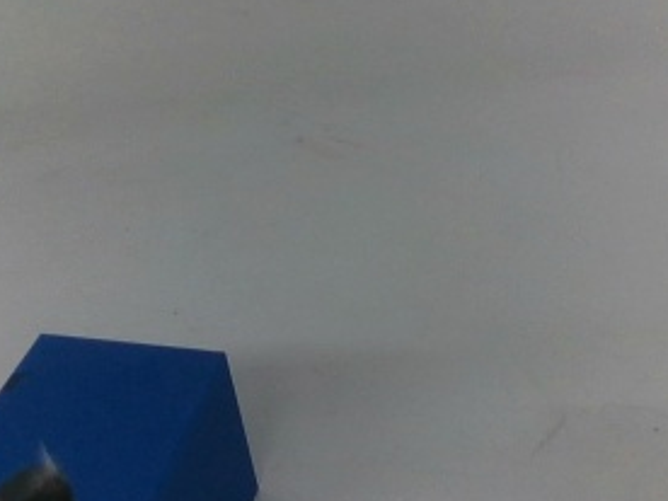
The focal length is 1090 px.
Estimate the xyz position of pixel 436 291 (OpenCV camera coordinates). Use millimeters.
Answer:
(32, 13, 342)

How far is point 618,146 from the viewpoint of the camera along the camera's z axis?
396 millimetres

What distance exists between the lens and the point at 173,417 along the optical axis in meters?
0.240

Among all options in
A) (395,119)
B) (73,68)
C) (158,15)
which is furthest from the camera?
(158,15)

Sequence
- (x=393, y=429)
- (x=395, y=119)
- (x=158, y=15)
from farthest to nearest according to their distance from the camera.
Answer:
(x=158, y=15), (x=395, y=119), (x=393, y=429)

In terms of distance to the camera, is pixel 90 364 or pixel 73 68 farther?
pixel 73 68

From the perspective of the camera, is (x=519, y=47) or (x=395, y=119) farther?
(x=519, y=47)

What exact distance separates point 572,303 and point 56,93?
260mm

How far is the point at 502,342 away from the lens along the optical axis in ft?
1.050

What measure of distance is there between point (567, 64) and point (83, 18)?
242mm

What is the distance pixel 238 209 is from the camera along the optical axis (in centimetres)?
39.1

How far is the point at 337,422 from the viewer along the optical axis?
302 mm

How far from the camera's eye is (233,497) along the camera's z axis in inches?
10.57

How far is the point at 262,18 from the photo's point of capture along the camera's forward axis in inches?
20.38

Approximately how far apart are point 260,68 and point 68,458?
0.897 ft

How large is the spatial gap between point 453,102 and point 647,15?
0.348 feet

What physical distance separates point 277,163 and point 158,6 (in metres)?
0.172

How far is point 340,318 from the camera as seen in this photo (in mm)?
338

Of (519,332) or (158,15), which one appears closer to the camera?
(519,332)

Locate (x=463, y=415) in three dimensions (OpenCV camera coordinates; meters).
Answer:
(0.035, 0.045, 0.298)

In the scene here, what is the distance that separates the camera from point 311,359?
0.324m

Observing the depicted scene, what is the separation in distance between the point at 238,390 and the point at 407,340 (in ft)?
0.172

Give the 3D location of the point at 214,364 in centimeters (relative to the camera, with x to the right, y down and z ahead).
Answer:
(-2.8, 2.6, 25.3)
